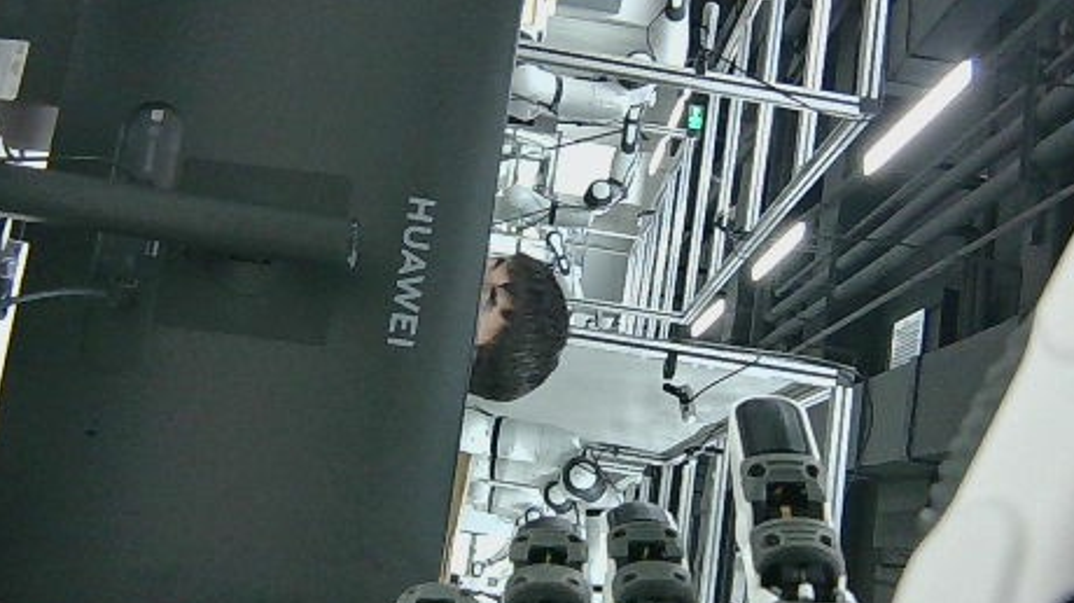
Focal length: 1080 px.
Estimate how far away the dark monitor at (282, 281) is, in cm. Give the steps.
Real size ~ 31.1 cm
Edges: (35, 245), (474, 309)
Size in pixels = sqrt((474 - 35)**2 + (309 - 245)**2) = 444 px
Depth = focal length * real size / size in pixels = 1080 * 31.1 / 444 = 75.6 cm
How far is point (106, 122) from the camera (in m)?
0.768
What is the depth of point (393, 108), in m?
0.767
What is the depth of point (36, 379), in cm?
73.6
